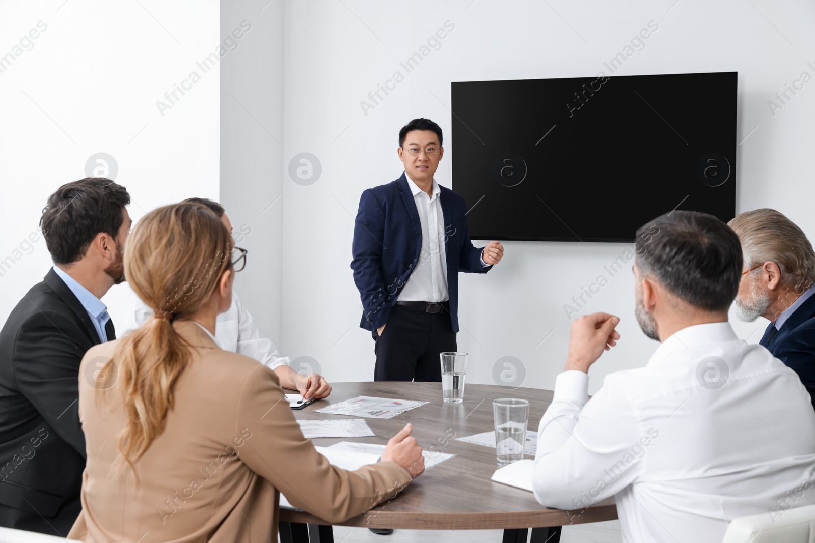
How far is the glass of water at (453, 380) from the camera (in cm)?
210.7
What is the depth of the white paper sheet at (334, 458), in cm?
150.7
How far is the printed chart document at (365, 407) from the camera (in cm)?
206.2
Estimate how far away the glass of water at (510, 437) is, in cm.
153.1
